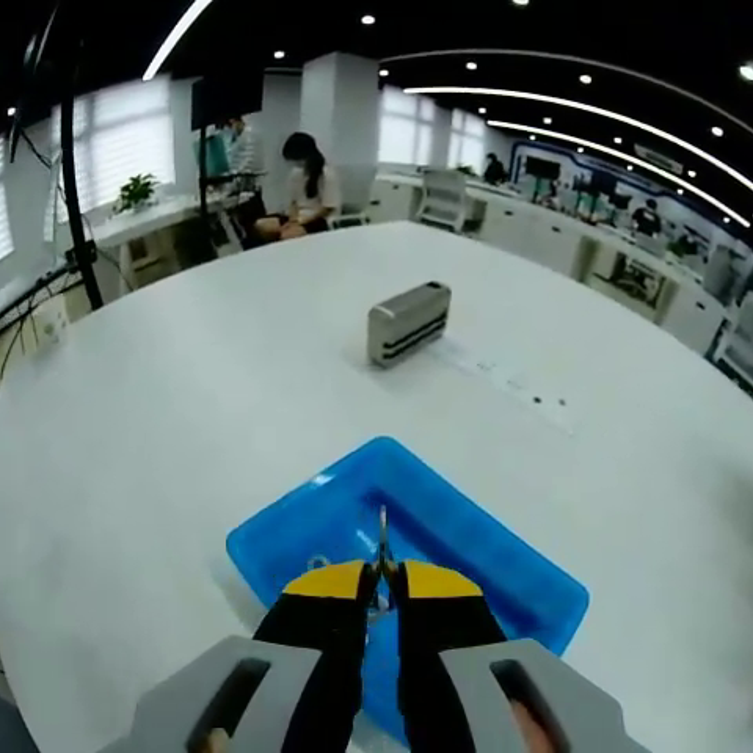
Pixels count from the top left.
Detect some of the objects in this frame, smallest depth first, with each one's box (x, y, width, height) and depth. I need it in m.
- blue plastic tray: [227, 438, 361, 307]; 0.209 m
- silver metal box: [367, 281, 85, 86]; 0.329 m
- green potted plant: [115, 174, 42, 39]; 1.725 m
- white cabinet: [535, 212, 47, 67]; 1.874 m
- white office chair: [328, 204, 42, 25]; 1.909 m
- white cabinet: [480, 201, 60, 61]; 2.061 m
- white office chair: [416, 169, 51, 65]; 2.321 m
- white cabinet: [367, 179, 53, 44]; 2.683 m
- black computer monitor: [588, 169, 29, 27]; 3.220 m
- black computer monitor: [524, 157, 36, 23]; 3.621 m

